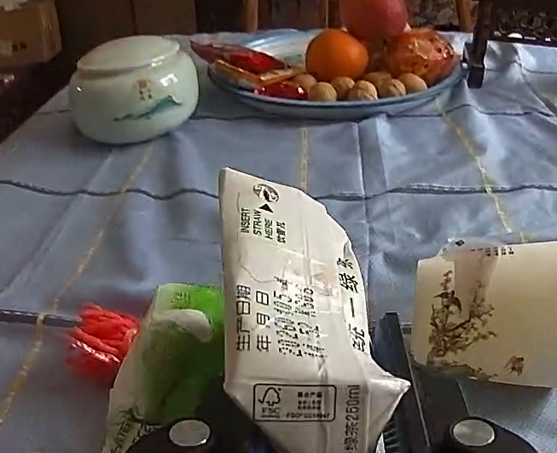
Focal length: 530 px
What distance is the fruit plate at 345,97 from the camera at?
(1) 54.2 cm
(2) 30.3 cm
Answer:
(1) 54.2 cm
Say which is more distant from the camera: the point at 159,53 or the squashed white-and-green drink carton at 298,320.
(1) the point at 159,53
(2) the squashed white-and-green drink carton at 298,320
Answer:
(1) the point at 159,53
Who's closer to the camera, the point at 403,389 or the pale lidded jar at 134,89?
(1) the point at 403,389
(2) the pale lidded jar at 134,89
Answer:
(1) the point at 403,389
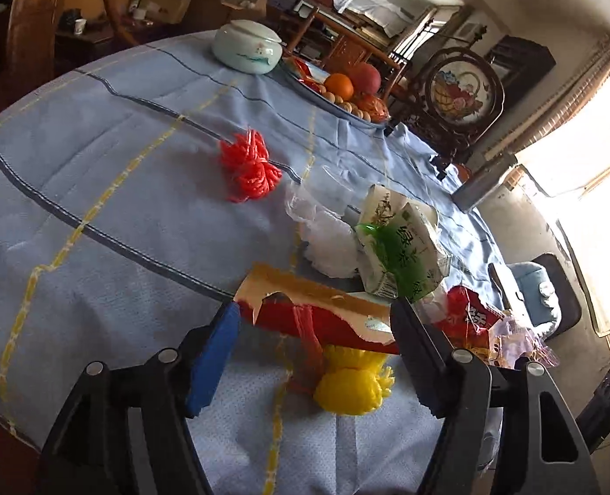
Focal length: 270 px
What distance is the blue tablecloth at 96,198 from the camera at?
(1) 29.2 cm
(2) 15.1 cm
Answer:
(2) 15.1 cm
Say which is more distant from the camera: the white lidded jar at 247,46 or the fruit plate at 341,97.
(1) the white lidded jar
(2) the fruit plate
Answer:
(2) the fruit plate
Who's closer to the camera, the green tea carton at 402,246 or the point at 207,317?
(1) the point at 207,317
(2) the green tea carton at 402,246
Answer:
(1) the point at 207,317
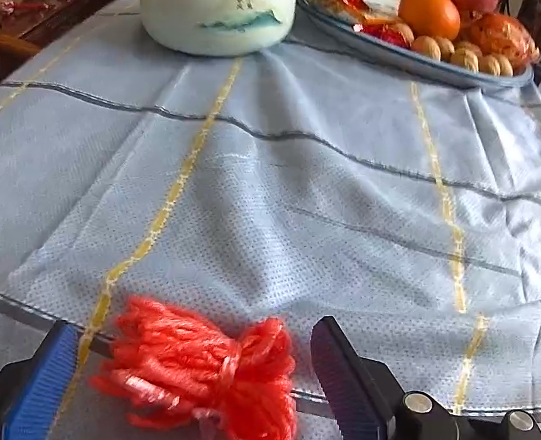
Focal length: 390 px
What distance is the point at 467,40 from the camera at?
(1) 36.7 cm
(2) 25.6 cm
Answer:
(1) 36.7 cm
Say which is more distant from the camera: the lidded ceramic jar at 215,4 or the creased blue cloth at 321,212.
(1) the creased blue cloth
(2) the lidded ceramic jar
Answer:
(2) the lidded ceramic jar
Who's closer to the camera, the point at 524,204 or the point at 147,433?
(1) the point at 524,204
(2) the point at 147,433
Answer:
(2) the point at 147,433
